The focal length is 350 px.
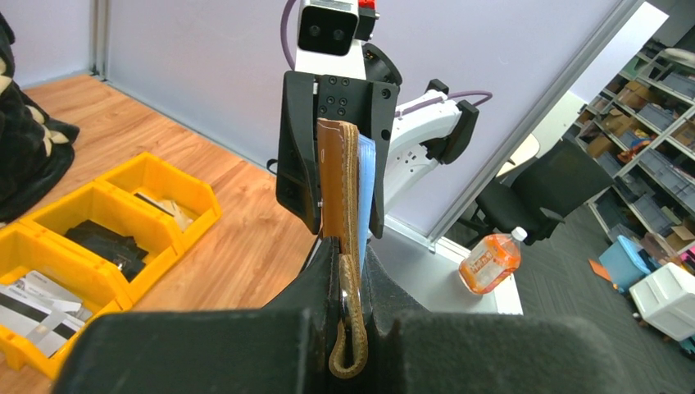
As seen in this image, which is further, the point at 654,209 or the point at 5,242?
the point at 654,209

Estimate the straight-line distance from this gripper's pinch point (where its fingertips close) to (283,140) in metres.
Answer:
0.14

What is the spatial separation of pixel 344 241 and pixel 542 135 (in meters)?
3.67

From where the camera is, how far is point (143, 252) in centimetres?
58.9

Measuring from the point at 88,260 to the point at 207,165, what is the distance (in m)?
0.40

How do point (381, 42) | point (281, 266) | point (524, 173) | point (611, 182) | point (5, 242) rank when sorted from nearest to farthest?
1. point (5, 242)
2. point (281, 266)
3. point (381, 42)
4. point (611, 182)
5. point (524, 173)

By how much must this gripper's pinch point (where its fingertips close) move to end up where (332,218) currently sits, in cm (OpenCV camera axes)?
(-0.7, -1.2, -1.6)

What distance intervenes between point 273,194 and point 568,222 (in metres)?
4.31

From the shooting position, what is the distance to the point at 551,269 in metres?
3.09

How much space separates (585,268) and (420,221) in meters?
3.26

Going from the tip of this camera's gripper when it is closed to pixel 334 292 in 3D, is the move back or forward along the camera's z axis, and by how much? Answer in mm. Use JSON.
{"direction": "back", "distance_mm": 59}

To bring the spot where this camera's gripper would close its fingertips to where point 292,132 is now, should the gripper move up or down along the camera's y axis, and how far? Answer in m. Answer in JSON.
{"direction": "up", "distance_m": 0.067}

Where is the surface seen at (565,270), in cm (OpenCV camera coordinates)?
(192.1, 63.3, 319.1)

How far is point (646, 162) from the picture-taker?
4349 mm

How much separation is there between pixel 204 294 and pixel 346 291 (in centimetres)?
57.6

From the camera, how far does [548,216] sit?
7.095ft

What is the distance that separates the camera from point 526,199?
2552 millimetres

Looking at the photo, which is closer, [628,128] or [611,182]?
[611,182]

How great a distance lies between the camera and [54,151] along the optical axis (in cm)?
62.6

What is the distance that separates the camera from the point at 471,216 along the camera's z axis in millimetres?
2876

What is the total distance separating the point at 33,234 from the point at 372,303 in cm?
57.6

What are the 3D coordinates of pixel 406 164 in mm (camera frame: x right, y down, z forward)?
(90, -62, 613)

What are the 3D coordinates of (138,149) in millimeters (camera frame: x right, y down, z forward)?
(-471, -111, 770)

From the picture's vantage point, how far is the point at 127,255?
0.57 metres

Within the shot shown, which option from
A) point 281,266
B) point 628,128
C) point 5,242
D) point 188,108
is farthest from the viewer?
point 628,128

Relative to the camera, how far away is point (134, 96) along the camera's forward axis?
37.62 inches

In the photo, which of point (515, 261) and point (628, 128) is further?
point (628, 128)
